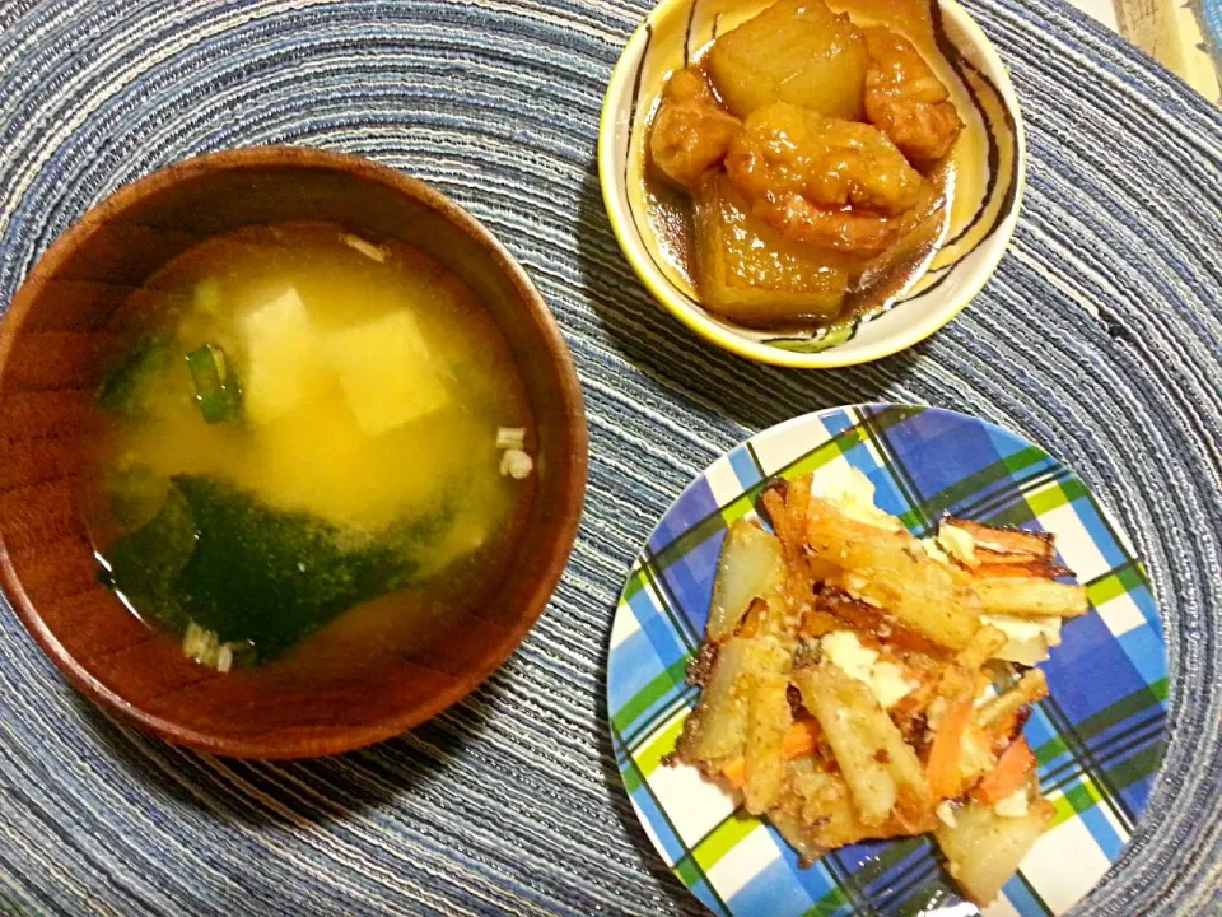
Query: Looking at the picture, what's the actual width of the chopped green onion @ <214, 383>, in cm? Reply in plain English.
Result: The width across the chopped green onion @ <214, 383> works out to 0.9 centimeters.
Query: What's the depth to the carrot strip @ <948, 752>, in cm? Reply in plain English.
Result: The z-distance from the camera to the carrot strip @ <948, 752> is 29.5 centimeters.
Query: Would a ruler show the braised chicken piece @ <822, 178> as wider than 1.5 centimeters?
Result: yes
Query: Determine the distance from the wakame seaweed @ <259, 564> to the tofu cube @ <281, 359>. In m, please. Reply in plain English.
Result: The tofu cube @ <281, 359> lies at a distance from the wakame seaweed @ <259, 564> of about 0.042 meters.
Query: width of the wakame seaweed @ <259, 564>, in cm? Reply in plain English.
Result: The wakame seaweed @ <259, 564> is roughly 3.2 centimeters across.
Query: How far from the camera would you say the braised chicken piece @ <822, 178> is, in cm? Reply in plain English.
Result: The braised chicken piece @ <822, 178> lies at roughly 28.3 centimeters from the camera.
